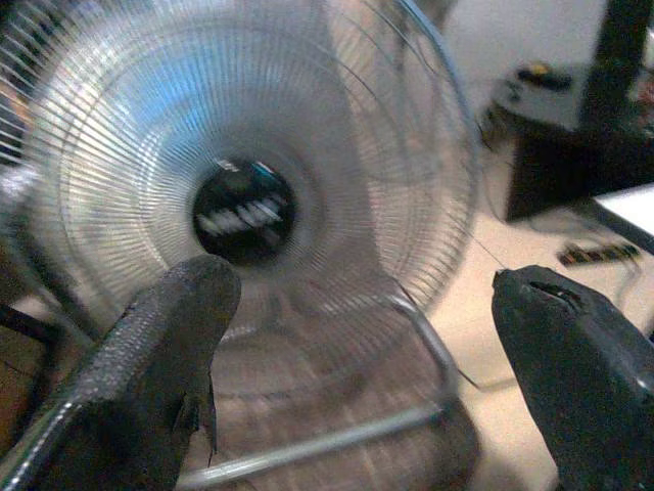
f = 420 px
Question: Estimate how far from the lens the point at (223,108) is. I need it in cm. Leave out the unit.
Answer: 29.1

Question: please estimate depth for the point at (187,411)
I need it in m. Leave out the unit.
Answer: 0.074

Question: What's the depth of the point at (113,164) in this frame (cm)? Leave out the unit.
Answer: 30.3

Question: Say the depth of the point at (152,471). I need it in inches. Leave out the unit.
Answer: 2.6

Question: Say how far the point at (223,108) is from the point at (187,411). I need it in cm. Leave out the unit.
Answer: 25.7

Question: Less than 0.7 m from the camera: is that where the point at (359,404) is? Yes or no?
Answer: yes

